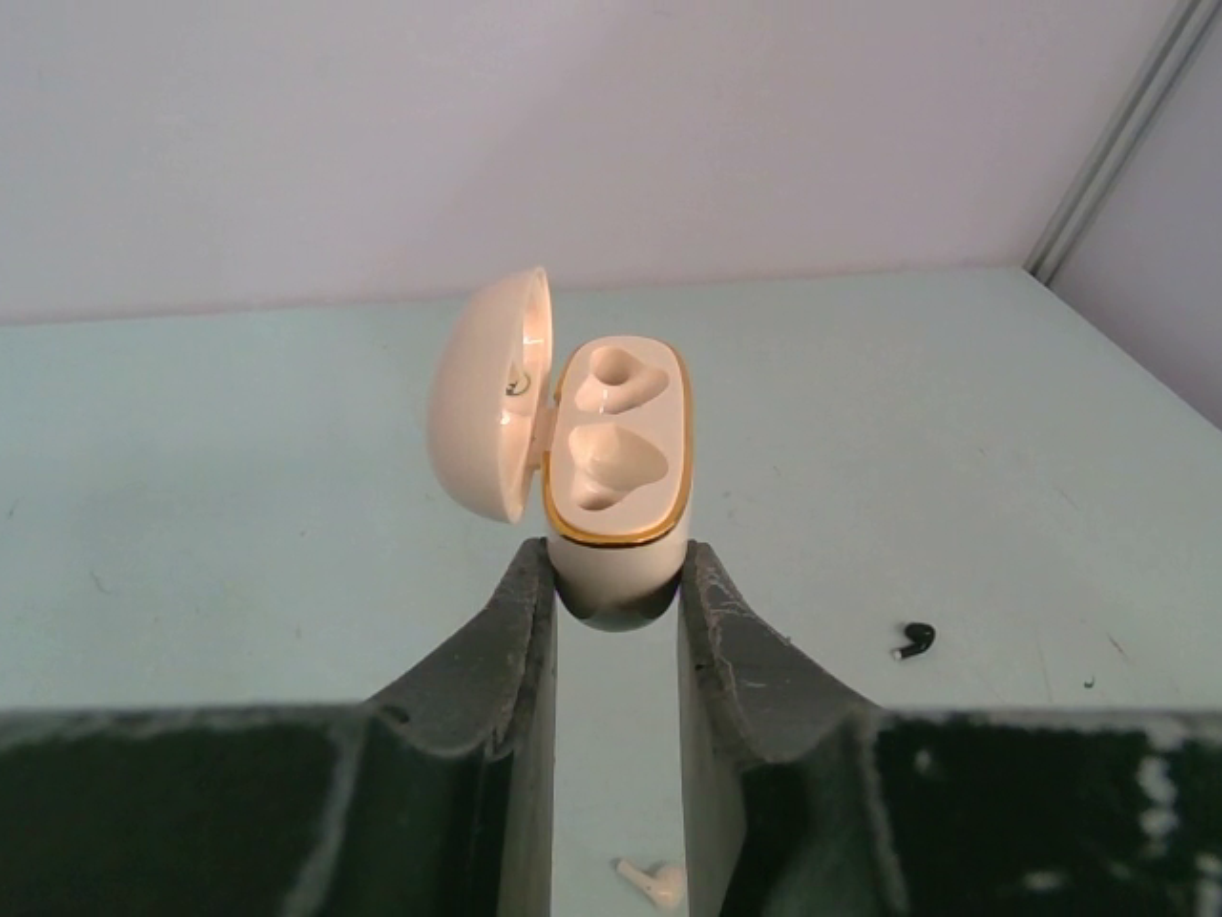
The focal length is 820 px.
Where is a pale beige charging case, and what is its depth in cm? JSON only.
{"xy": [604, 438], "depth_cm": 12.8}
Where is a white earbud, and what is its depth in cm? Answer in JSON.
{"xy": [667, 883], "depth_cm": 37.2}
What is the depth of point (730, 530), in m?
0.544
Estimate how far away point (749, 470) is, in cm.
58.9
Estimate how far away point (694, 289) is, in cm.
75.5
